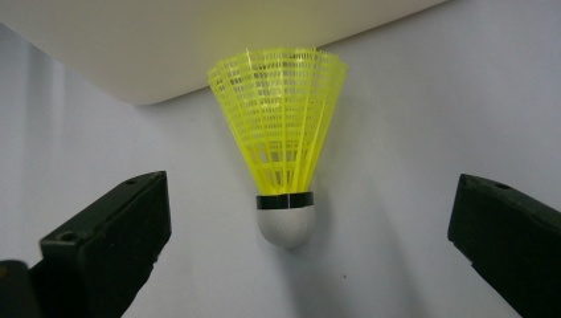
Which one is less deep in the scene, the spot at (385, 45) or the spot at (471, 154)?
the spot at (471, 154)
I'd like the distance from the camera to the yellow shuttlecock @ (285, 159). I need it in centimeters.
12.3 cm
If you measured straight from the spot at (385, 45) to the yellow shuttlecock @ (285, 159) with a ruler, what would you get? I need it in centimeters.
10.3 cm
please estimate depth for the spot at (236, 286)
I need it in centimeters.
14.0 cm
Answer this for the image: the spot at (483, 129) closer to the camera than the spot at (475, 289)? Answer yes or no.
no
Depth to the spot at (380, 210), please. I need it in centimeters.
14.1 cm
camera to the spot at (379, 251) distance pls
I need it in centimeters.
13.5 cm
